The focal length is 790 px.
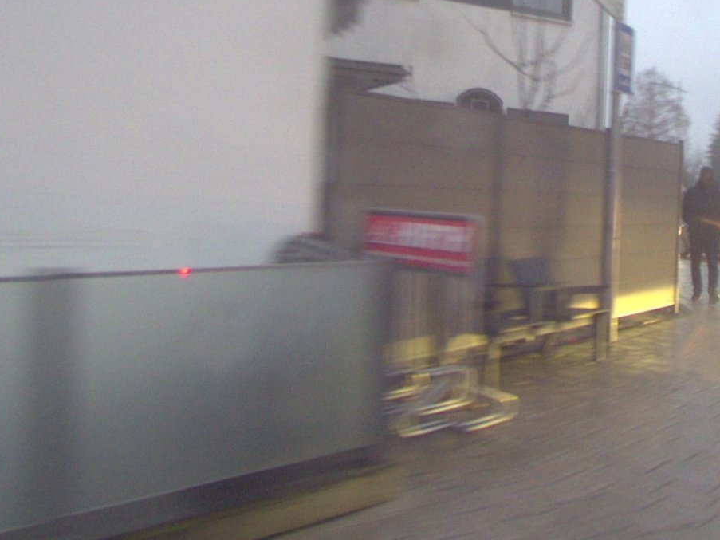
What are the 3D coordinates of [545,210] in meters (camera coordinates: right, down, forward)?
(1.67, -0.51, 6.95)

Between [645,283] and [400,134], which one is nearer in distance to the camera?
[400,134]

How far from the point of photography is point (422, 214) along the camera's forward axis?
4852 mm

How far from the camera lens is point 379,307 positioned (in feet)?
18.3

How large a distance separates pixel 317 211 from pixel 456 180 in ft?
4.54

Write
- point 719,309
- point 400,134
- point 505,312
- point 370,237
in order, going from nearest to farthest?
1. point 370,237
2. point 400,134
3. point 505,312
4. point 719,309

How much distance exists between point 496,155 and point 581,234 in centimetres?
151

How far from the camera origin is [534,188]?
6.80 m

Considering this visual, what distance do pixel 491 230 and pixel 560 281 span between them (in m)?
1.17

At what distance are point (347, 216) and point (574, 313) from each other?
9.51 ft

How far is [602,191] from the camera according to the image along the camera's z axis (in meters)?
7.56

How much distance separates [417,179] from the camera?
5753 mm

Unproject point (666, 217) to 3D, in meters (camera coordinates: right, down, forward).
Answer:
(3.49, -0.56, 8.63)

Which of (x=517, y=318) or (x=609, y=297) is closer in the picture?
(x=517, y=318)

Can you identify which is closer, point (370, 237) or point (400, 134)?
point (370, 237)

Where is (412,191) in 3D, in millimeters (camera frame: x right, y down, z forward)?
(389, -545, 5739)

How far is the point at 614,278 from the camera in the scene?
7.18 metres

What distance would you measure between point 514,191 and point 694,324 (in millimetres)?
2819

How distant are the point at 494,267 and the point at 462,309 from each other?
3.37 feet

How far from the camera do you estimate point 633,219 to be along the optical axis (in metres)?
8.06

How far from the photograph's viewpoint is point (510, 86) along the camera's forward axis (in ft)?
46.5

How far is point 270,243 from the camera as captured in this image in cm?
508

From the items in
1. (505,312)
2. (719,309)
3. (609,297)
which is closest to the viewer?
(505,312)
